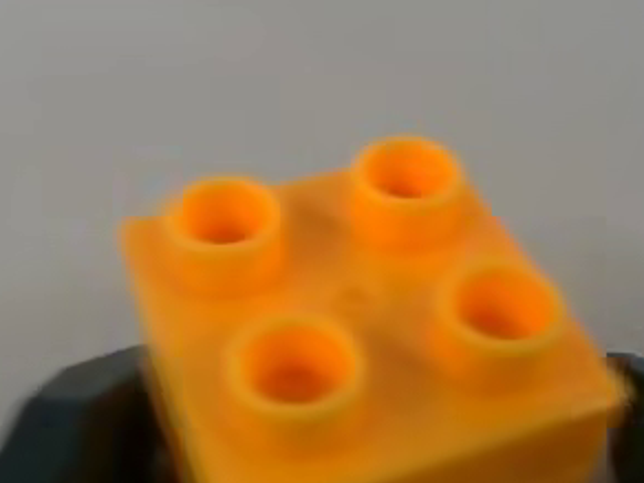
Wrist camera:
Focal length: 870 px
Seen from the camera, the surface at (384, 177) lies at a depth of 9.0 cm.
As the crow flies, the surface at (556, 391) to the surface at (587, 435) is 0.5 cm.
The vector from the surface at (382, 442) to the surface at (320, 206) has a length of 3.0 cm.
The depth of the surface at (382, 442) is 6.6 cm.
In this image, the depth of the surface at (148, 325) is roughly 7.8 cm.
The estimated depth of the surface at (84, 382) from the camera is 8.3 cm.
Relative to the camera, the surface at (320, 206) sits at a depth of 8.9 cm.
